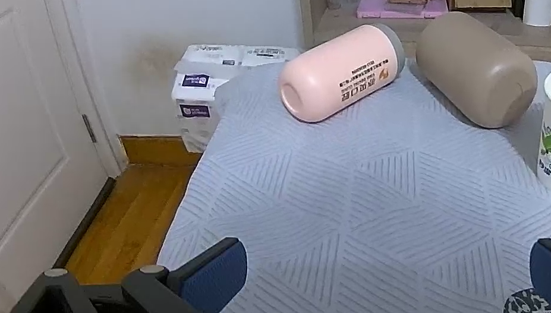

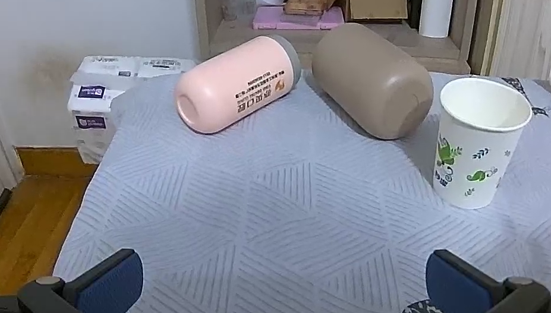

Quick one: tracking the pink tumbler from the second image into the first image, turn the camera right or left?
right
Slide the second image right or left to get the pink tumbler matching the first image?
right
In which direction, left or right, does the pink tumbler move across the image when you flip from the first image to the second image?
left
